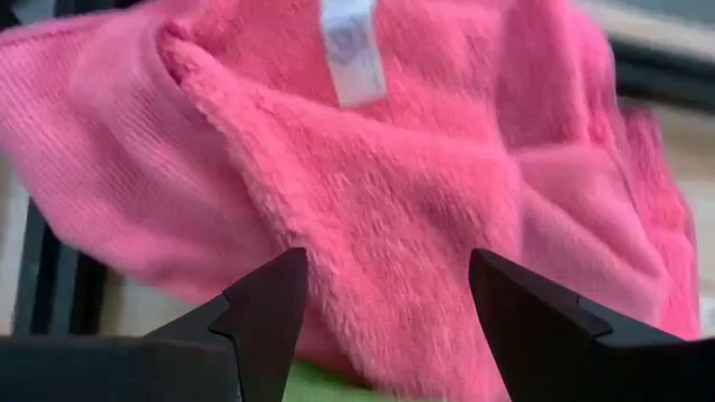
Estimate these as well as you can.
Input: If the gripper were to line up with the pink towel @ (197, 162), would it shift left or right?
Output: left
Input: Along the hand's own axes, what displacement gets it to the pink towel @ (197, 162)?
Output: left: 6.3 cm, then up: 2.8 cm, then forward: 1.8 cm
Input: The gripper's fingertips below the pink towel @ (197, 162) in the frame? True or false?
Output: true
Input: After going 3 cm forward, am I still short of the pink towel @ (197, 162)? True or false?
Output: false
